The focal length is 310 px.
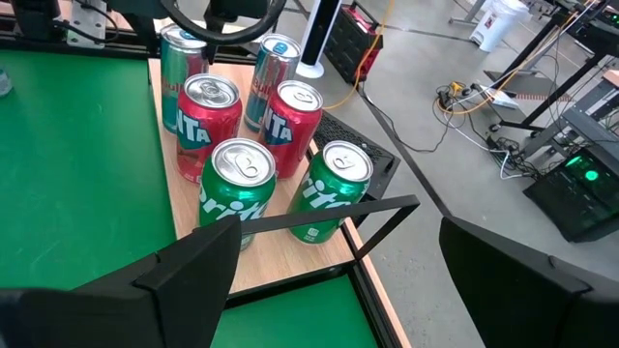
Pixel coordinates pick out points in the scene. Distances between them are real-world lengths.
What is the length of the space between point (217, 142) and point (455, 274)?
0.279 m

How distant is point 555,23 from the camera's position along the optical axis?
2490mm

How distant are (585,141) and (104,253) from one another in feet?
9.404

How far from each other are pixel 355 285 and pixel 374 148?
0.714 m

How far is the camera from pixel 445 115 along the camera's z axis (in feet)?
8.928

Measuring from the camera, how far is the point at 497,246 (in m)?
0.080

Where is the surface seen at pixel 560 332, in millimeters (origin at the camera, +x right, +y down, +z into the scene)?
(49, 31, 61)

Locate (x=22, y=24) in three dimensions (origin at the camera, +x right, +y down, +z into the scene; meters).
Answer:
(-0.435, -0.224, 0.461)

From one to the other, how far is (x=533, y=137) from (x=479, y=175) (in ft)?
2.924

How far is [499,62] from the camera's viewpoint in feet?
13.905

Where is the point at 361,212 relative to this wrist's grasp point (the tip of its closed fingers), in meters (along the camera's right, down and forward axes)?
(0.029, 0.013, 0.152)

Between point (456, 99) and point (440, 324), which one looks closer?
point (440, 324)

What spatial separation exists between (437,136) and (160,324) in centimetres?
262.0

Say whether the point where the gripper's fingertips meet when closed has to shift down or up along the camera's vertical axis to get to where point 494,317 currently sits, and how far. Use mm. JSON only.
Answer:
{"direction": "down", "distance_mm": 18}

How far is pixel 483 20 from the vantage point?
437.1 cm

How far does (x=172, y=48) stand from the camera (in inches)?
13.11

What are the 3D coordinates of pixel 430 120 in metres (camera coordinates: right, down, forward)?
(0.977, -0.452, 2.589)

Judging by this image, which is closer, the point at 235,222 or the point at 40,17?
the point at 235,222

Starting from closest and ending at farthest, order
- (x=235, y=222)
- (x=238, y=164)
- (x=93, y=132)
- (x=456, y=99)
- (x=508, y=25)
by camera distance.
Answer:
(x=235, y=222) → (x=238, y=164) → (x=93, y=132) → (x=456, y=99) → (x=508, y=25)

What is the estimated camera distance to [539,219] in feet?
7.230

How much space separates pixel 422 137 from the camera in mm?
2368

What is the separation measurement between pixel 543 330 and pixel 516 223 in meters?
2.444

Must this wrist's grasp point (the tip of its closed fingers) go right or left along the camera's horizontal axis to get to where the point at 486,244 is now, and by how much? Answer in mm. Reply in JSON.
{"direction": "right", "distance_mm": 35}

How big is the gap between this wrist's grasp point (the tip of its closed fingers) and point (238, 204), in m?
0.168

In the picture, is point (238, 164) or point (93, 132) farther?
point (93, 132)

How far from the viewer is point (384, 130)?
2.247 metres

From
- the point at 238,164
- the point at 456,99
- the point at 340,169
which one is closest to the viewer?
the point at 238,164
